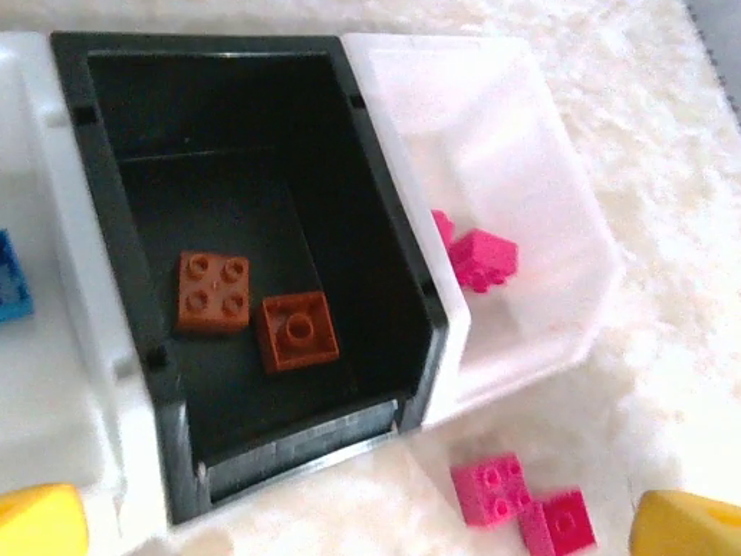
**Q: in the gripper's frame, how should the end effector translate to align with the black bin @ (378, 206) (m)?**
Right 0.008 m, up 0.006 m.

**what's the forward distance to the black bin @ (378, 206) from the fingertips along the gripper's pointing direction
(in m)**
0.168 m.

